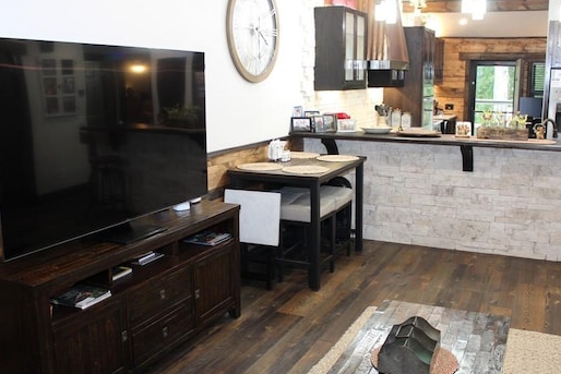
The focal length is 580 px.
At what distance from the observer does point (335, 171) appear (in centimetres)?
427

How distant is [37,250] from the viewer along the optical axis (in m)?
2.42

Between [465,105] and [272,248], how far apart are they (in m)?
7.42

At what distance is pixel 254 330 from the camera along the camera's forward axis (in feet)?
11.6

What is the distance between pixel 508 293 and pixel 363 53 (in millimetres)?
3092

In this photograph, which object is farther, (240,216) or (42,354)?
(240,216)

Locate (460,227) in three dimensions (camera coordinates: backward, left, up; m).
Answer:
(-5.06, -1.56, -0.35)

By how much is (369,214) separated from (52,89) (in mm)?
3502

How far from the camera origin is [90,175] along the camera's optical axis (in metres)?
2.68

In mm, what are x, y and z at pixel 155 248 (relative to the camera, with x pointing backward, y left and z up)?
(-2922, 626, -306)

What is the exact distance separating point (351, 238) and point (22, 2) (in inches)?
139

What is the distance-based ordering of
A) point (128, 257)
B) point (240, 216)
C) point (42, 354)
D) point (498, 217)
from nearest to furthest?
point (42, 354) → point (128, 257) → point (240, 216) → point (498, 217)

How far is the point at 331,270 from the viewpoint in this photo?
179 inches

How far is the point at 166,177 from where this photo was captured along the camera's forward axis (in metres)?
3.19

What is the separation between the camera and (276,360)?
3169mm

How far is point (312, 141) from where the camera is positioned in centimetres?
555

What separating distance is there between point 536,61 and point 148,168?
8723mm

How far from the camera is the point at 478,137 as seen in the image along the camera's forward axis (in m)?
4.81

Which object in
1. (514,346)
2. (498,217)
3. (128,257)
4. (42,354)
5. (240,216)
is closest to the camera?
(42,354)

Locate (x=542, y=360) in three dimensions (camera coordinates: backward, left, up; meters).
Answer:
(-3.13, -1.41, -0.93)

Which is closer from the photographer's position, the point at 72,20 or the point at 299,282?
the point at 72,20

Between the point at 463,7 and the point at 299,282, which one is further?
the point at 463,7

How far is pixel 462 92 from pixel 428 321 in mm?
8493
